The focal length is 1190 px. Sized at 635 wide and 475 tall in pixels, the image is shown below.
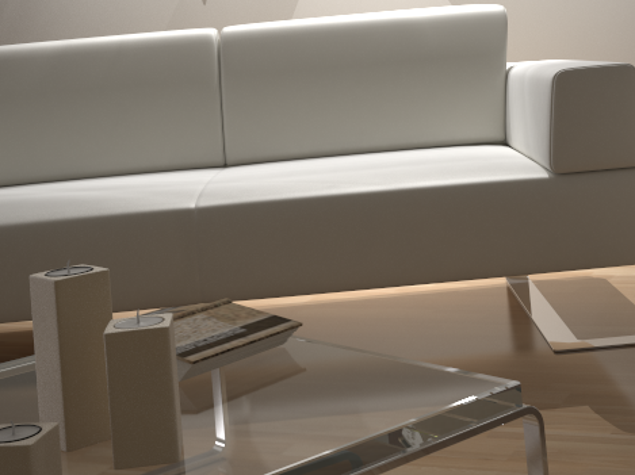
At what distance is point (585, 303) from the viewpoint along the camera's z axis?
9.51 ft

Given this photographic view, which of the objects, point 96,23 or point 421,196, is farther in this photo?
point 96,23

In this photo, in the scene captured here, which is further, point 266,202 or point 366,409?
point 266,202

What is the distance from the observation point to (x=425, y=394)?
1.42m

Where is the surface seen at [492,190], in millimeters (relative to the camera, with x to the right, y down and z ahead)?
(337, -91, 2312)

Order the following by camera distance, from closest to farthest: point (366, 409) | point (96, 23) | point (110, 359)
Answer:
point (110, 359) < point (366, 409) < point (96, 23)

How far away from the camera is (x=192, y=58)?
9.64 feet

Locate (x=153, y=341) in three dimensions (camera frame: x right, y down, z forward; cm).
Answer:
(-17, 10, 126)

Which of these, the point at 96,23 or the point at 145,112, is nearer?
the point at 145,112

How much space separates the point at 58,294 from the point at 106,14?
303cm

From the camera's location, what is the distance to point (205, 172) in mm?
2775

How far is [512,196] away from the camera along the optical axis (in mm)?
2310

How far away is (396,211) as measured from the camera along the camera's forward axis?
2.32m

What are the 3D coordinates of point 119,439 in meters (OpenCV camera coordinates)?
(-0.20, 0.20, 1.27)

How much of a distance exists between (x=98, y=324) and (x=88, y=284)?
0.15 feet

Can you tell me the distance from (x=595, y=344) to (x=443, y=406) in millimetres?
1222

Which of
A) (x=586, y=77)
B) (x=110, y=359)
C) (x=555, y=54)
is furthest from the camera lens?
(x=555, y=54)

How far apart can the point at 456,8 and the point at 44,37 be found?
6.38 ft

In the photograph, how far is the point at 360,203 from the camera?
2322 mm

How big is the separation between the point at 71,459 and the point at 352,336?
1524 mm

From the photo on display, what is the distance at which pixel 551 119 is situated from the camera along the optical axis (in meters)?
2.29

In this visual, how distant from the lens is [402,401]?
1.41 metres

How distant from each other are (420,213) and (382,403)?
95 centimetres
